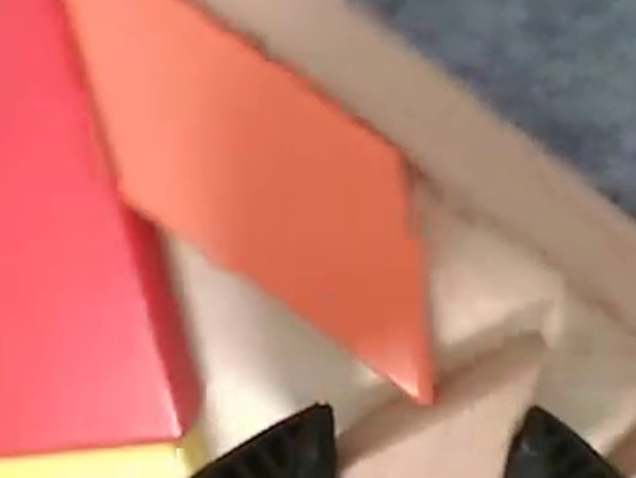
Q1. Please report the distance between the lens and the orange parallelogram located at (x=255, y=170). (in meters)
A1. Around 0.108 m.

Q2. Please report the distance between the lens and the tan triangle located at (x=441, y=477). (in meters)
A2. Around 0.115 m.

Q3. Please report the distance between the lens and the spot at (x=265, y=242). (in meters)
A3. Around 0.111 m.

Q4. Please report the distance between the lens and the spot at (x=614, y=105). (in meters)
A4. Around 0.102 m.

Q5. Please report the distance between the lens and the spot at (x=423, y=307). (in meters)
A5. Around 0.111 m.

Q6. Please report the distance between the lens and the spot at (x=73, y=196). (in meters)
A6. Around 0.114 m.

